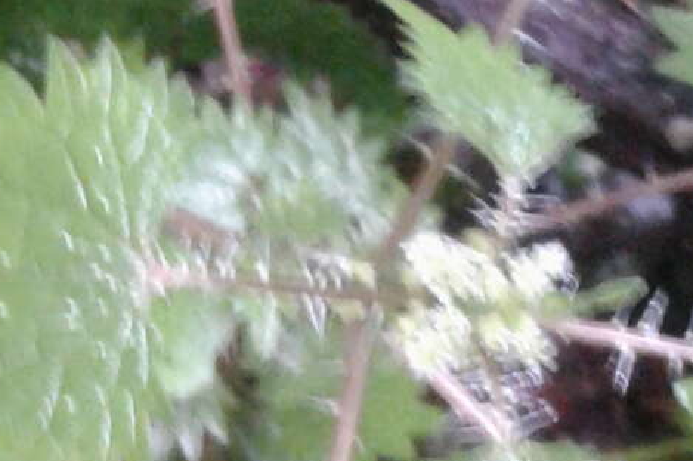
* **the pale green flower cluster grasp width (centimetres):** 2.4
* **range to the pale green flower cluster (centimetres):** 29.0
